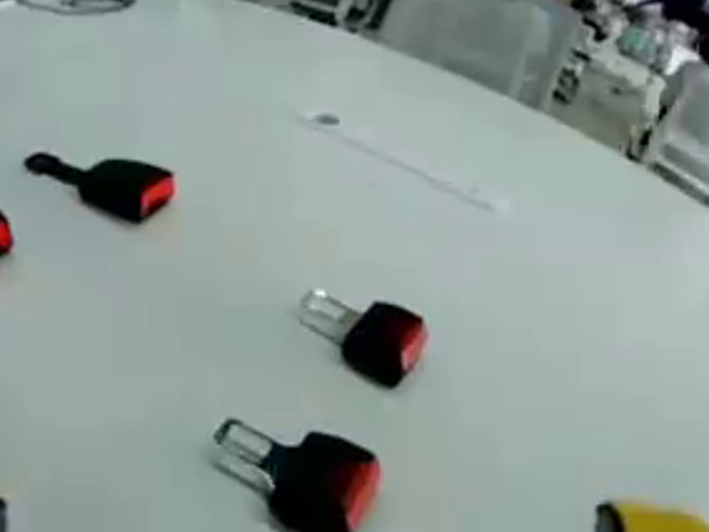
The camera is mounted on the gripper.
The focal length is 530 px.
1. Depth to the surface at (288, 248), please.
about 42.9 cm
2. What's the depth of the surface at (333, 223) in this frame?
about 47.8 cm
3. State how much farther from the camera the surface at (210, 36) is than the surface at (131, 450).
about 65.4 cm
4. please estimate depth for the surface at (410, 93)
about 89.2 cm
